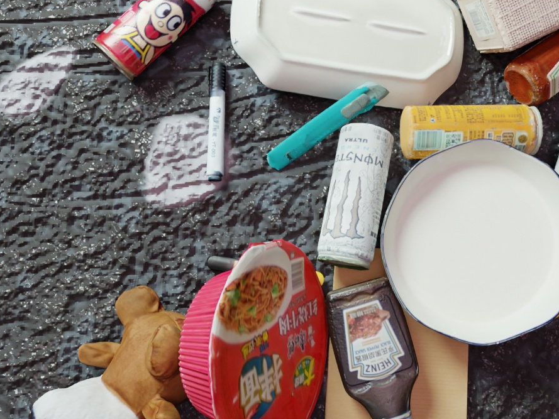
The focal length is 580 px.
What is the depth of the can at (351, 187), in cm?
60.1
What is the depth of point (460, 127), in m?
0.601
